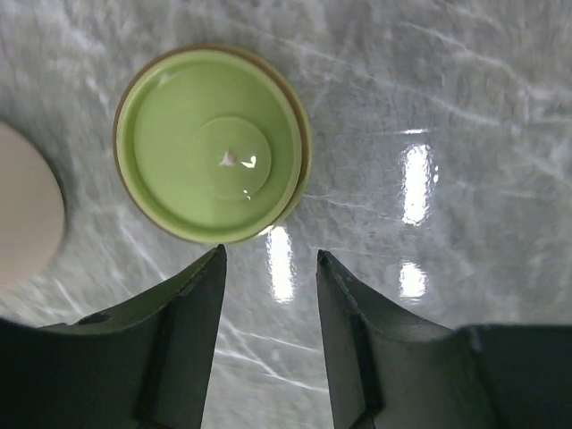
jaw tips to the green lid near column 209, row 147 forward along the gripper's axis (inches) = 2.8
the green lid near column 209, row 147 left/right of gripper = left
